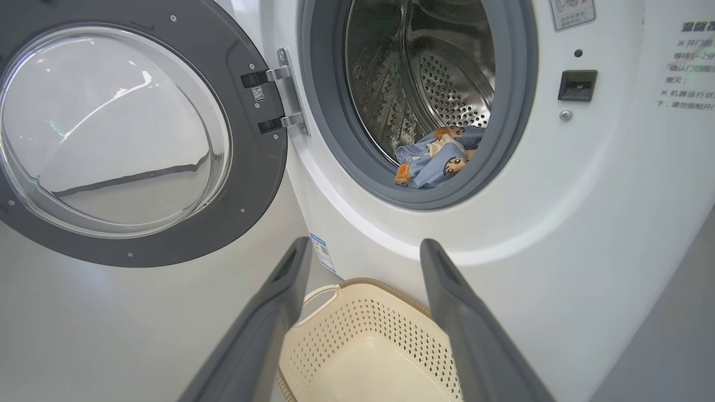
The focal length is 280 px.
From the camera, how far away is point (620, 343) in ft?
0.73

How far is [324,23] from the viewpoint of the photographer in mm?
359

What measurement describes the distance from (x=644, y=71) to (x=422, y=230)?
271mm

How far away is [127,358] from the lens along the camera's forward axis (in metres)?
0.57

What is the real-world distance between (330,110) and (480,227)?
0.29 m

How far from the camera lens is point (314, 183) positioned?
0.51 meters

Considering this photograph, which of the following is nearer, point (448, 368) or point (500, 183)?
point (500, 183)

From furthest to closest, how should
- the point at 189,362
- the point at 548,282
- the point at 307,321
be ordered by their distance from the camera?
the point at 189,362, the point at 307,321, the point at 548,282

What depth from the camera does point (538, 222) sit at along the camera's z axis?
24.1cm

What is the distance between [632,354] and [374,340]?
1.271 ft

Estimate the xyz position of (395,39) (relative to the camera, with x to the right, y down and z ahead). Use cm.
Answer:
(7.4, -30.4, 50.8)

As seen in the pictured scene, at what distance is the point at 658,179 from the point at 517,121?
0.324 ft

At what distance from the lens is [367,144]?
1.512ft

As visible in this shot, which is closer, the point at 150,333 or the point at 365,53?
the point at 365,53

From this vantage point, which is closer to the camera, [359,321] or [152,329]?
[359,321]

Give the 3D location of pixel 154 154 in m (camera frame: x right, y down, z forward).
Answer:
(-0.291, -0.065, 0.383)

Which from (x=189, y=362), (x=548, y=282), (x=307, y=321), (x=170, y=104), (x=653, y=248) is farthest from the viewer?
(x=189, y=362)

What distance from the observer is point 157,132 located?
37.4 cm

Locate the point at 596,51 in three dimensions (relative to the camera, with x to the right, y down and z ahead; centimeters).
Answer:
(15.6, -9.6, 16.8)

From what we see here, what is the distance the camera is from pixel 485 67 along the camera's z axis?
1.601ft

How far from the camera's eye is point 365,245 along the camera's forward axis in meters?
0.48

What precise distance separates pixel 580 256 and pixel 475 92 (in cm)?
40.0

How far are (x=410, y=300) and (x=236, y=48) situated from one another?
0.46m
